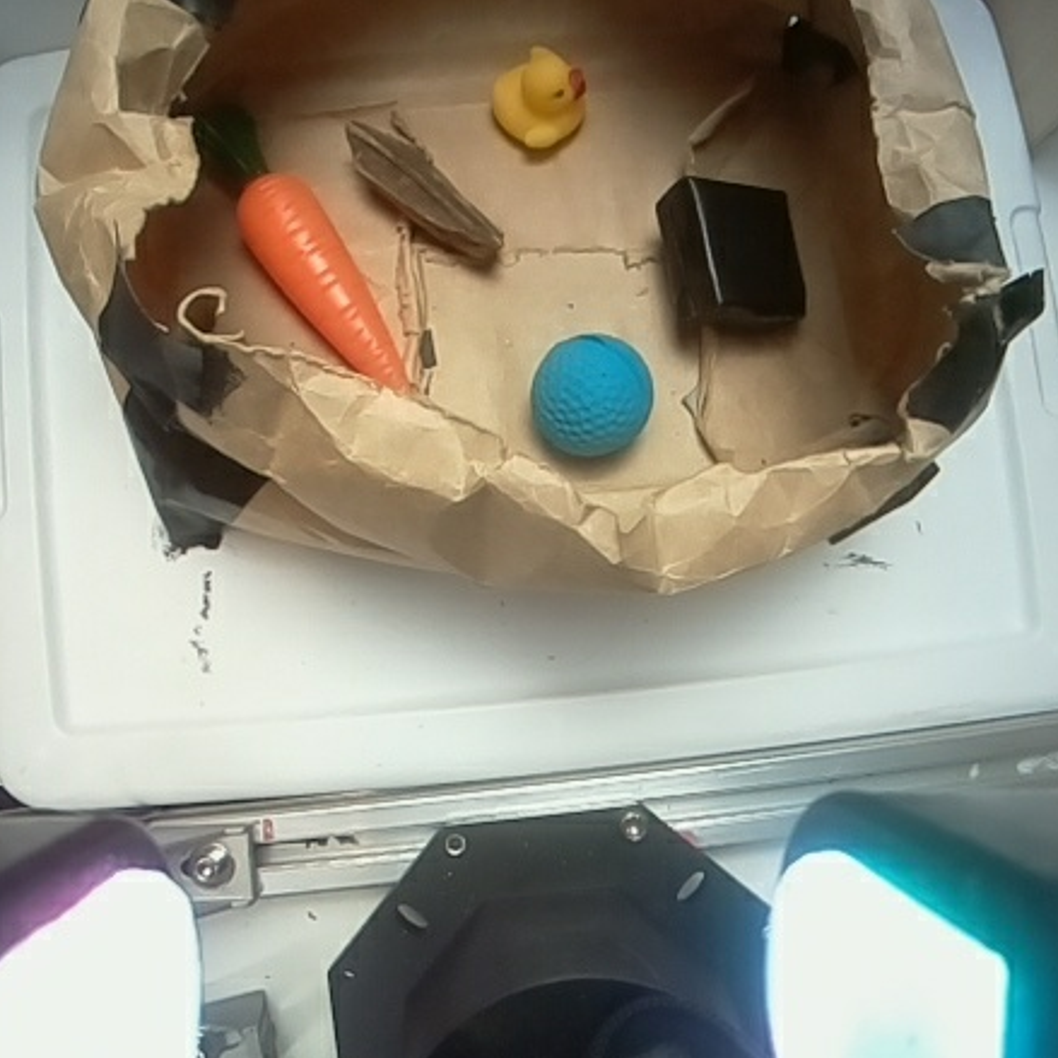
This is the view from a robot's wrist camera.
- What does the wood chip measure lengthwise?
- 6.8 centimeters
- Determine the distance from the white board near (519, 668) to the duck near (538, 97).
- 20.4 centimeters
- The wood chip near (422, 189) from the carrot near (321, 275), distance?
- 4.9 centimeters
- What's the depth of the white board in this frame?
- 28.2 centimeters
